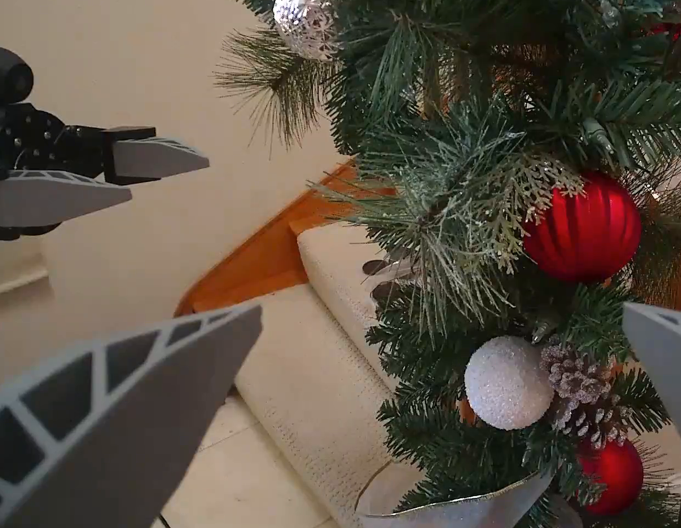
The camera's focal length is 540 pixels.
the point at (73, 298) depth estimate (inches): 64.7
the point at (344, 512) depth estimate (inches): 47.8
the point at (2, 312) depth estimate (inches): 60.6
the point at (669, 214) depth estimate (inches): 13.5
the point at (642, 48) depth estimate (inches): 10.6
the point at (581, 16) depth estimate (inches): 11.0
